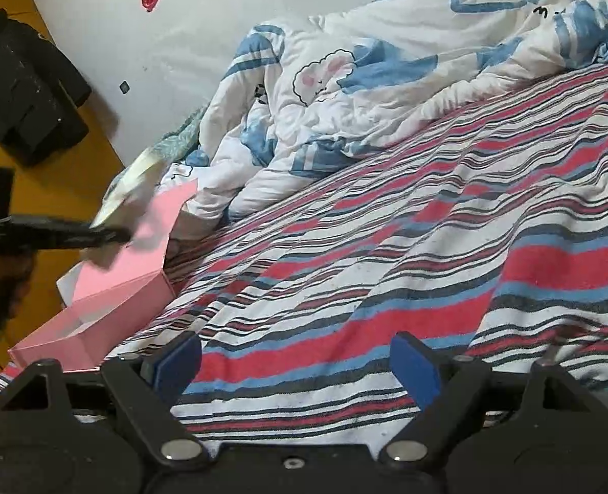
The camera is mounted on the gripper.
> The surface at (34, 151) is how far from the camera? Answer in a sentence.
It's about 128.7 cm away.
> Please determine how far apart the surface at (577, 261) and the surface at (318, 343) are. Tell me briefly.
roughly 19.4 cm
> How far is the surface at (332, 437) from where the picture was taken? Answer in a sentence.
The camera is 21.8 cm from the surface at (332, 437).
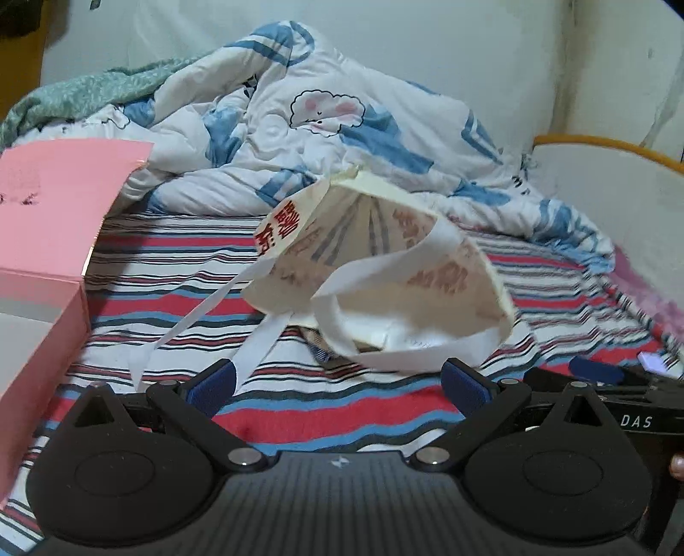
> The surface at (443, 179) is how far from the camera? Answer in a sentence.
It's about 74.6 cm away.
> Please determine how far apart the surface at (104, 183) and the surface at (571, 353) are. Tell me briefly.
roughly 64.7 cm
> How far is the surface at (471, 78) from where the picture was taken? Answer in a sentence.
The camera is 112.1 cm from the surface at (471, 78).
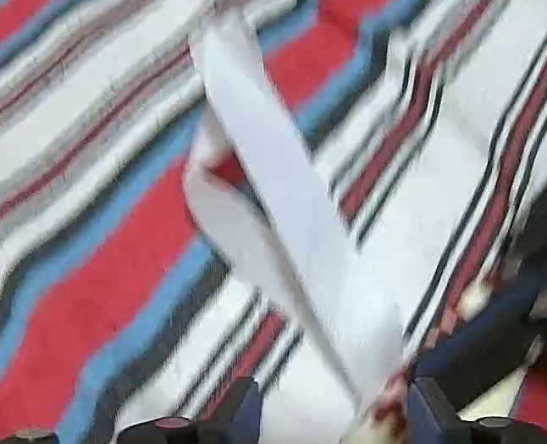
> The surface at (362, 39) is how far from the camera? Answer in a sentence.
It's about 29.2 cm away.
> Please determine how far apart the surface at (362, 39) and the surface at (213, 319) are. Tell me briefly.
roughly 15.8 cm
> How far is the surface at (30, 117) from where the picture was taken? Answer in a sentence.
The camera is 26.8 cm from the surface at (30, 117).
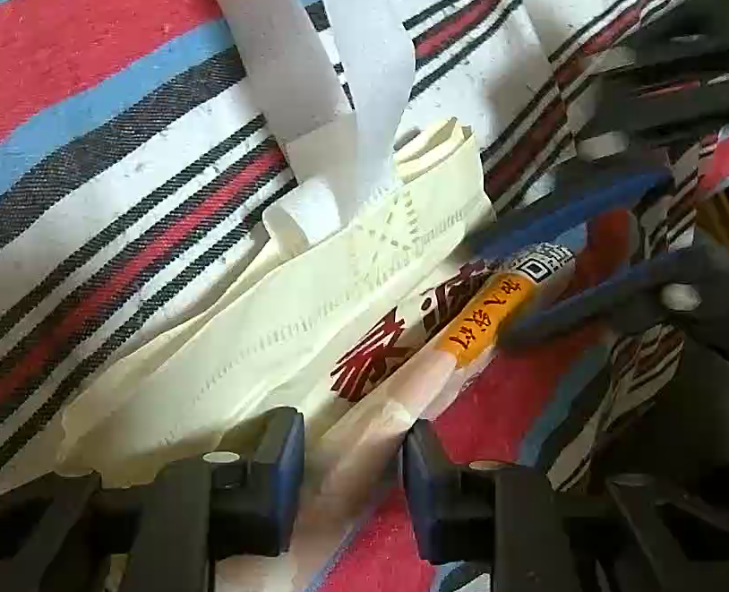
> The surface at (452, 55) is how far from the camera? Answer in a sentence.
It's about 21.8 cm away.
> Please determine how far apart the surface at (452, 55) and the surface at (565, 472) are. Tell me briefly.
roughly 14.7 cm
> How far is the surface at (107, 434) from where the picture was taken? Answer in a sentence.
The camera is 12.4 cm from the surface at (107, 434).
